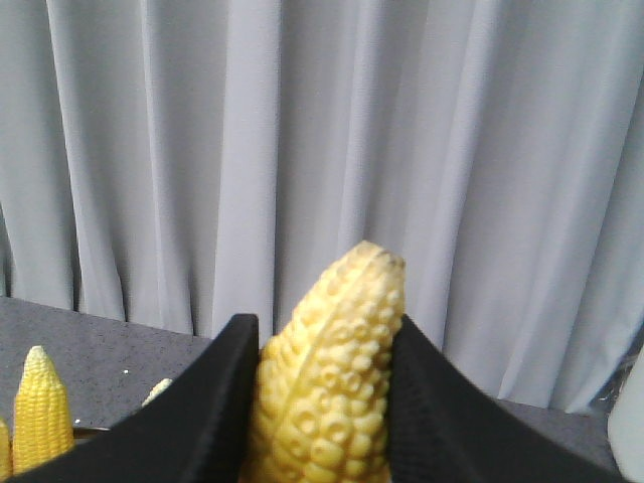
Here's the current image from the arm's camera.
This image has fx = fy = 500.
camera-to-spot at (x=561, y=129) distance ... 56.9 cm
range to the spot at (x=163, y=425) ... 7.1 cm
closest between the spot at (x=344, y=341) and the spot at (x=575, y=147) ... the spot at (x=344, y=341)
